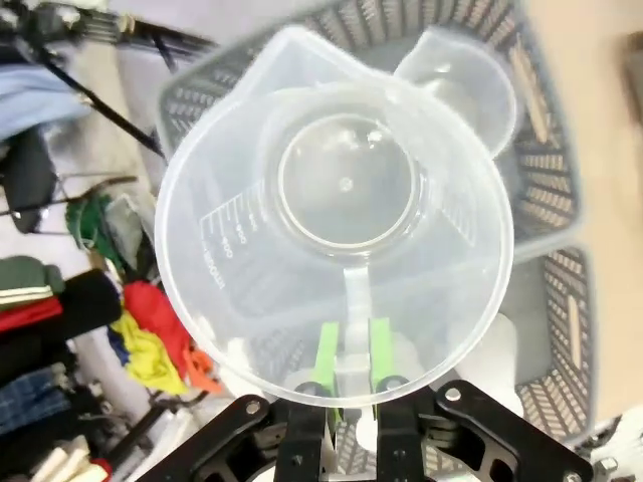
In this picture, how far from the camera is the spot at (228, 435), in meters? approximately 0.093m
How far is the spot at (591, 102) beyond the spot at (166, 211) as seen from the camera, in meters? approximately 0.212m
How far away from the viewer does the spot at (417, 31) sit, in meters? approximately 0.319m
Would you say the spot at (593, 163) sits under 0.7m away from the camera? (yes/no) yes
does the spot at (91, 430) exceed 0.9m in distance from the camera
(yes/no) yes
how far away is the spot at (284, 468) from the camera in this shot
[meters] approximately 0.080m
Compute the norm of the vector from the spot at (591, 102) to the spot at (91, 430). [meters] approximately 2.711m
